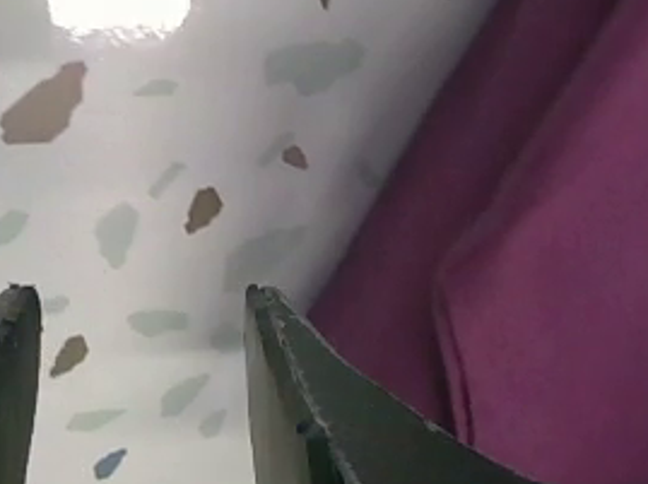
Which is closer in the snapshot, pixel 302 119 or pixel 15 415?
pixel 15 415

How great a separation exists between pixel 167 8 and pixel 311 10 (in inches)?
1.36

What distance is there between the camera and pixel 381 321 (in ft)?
0.722

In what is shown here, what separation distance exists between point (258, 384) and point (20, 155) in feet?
0.314

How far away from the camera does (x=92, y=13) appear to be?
182mm

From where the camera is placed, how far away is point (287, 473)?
95mm

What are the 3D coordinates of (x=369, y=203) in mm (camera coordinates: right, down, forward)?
(11, -10, 247)

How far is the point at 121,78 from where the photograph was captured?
7.60 inches

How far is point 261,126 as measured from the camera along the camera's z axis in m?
0.217

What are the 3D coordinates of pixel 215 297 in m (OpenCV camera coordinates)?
(-0.028, 0.014, 0.238)

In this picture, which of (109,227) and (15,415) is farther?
(109,227)

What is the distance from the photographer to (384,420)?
9.5 centimetres

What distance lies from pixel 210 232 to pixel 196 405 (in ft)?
0.179

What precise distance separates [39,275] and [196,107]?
0.052m

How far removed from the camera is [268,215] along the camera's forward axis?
23.3cm

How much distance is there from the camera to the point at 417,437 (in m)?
0.091

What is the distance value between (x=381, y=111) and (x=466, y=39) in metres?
0.027

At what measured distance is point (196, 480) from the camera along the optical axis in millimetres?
272

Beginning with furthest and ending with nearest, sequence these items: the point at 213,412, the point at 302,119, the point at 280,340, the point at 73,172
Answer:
1. the point at 213,412
2. the point at 302,119
3. the point at 73,172
4. the point at 280,340

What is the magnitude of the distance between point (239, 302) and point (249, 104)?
5.6cm

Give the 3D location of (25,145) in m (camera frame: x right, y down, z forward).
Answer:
(-0.063, -0.020, 0.190)

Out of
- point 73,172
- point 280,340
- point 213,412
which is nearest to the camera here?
point 280,340
